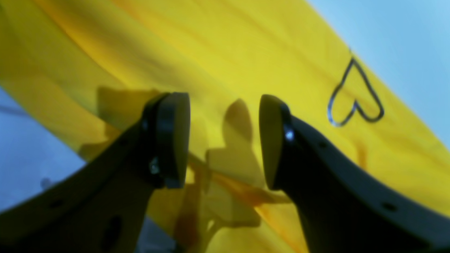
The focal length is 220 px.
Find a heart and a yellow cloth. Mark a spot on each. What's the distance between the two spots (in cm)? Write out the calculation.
Heart: at (370, 119), depth ~ 17.0 cm
Yellow cloth: at (85, 45), depth ~ 15.0 cm
Offset in the image plane ~ 21.3 cm
Depth offset = 17.0 - 15.0 = 2.0 cm
Total distance = sqrt(offset in the image plane**2 + depth offset**2) = sqrt(21.3**2 + 2.0**2) = 21.4 cm
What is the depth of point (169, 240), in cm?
17.8
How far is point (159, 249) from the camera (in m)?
0.177
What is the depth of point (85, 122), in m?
0.159
